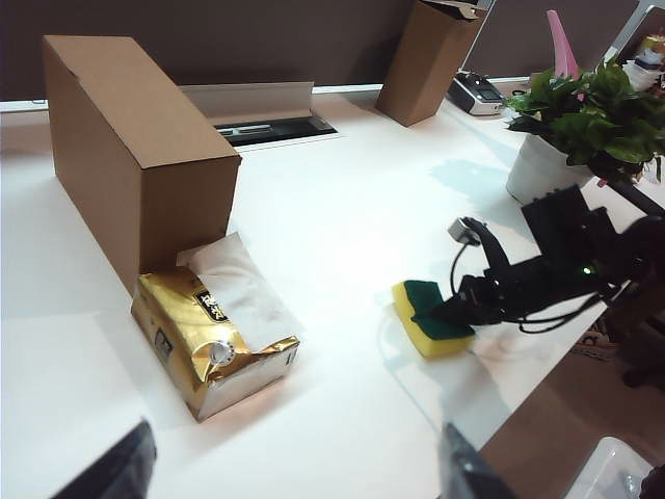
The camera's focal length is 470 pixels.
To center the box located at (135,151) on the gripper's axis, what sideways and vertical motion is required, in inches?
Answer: 6.3in to the left / 1.4in down.
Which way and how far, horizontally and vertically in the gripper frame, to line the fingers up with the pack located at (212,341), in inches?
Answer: 4.1in to the left / 7.3in down.
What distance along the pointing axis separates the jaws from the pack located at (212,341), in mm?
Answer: 253mm.
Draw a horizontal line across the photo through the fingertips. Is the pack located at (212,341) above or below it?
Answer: Above.
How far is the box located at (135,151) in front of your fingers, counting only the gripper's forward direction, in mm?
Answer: 309mm.
